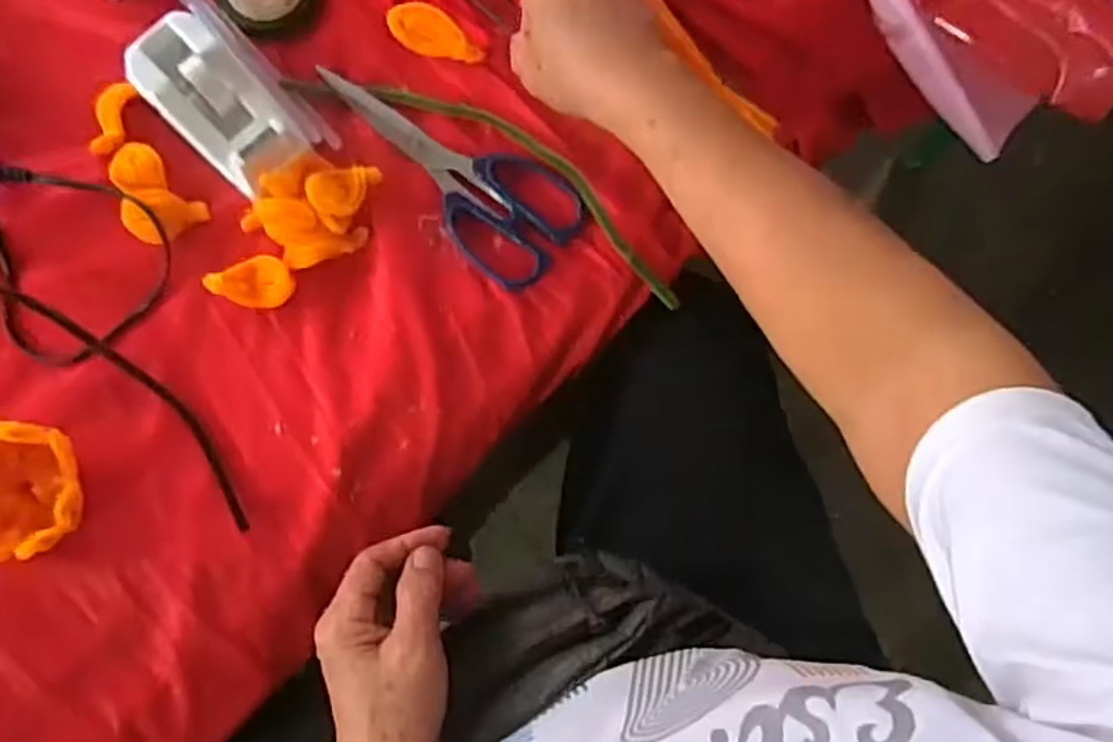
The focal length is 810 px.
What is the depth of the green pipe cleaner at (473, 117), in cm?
48.7
